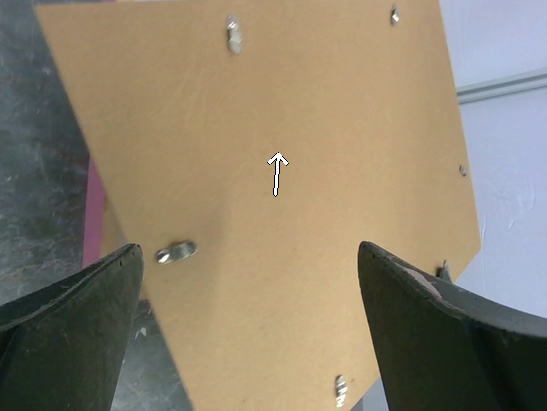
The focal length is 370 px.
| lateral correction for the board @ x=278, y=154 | Right |
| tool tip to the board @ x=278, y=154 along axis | 0.10 m |
